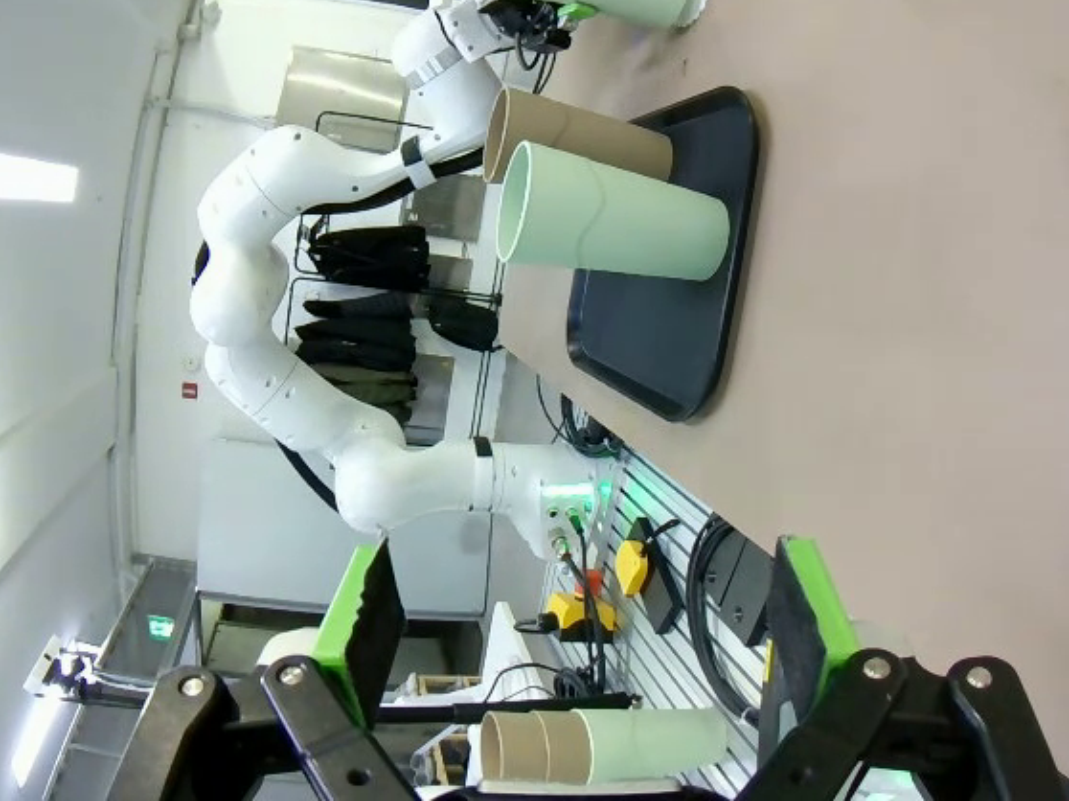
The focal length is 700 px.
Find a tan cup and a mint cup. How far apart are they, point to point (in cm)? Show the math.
Tan cup: at (522, 115), depth ≈ 54.6 cm
Mint cup: at (573, 211), depth ≈ 45.3 cm
Difference in the image plane ≈ 11.1 cm
Depth difference = 54.6 - 45.3 = 9.3 cm
Distance = √(difference in the image plane² + depth difference²) = √(11.1² + 9.3²) = 14.5 cm
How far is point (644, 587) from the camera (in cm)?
84.8
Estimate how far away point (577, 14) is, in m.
0.601
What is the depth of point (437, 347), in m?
4.571
